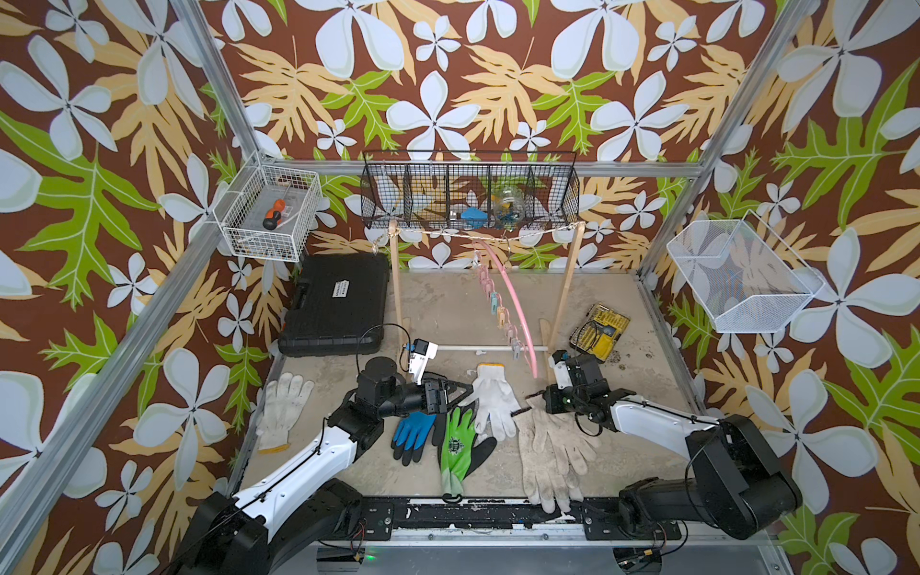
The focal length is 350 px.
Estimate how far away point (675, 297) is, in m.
1.110
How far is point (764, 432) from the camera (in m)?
0.777
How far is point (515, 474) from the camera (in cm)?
82.1
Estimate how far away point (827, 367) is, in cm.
63.7
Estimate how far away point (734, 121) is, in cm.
84.6
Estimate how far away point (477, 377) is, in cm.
96.6
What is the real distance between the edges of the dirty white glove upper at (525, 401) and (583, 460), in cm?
18.9
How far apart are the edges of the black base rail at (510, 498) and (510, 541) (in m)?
0.082
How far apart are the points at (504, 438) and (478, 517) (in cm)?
18.2
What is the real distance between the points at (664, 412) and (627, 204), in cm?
71.6
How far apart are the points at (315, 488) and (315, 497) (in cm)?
14.0
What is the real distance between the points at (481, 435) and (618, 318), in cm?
55.2
